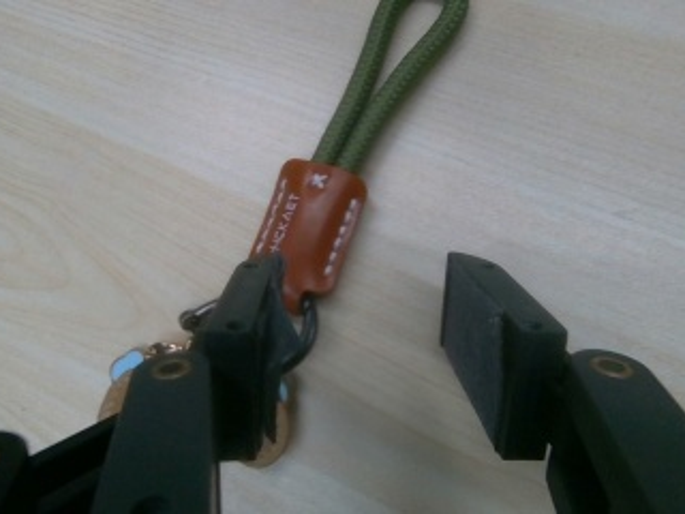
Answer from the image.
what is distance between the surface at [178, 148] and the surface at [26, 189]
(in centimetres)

5.8 centimetres

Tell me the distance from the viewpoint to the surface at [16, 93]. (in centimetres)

16.1 centimetres

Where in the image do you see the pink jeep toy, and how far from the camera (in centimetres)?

I don't see the pink jeep toy anywhere in the frame.

